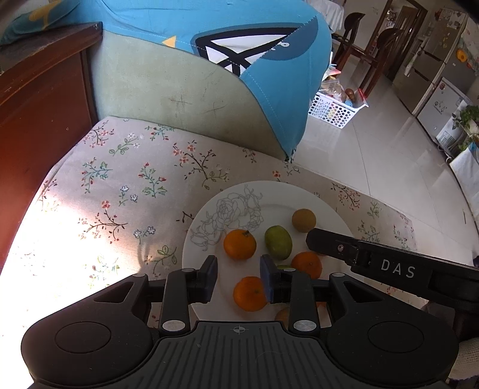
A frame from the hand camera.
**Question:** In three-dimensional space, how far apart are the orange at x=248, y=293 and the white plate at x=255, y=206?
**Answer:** about 10.6cm

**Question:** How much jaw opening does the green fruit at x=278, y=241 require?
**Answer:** about 2.7cm

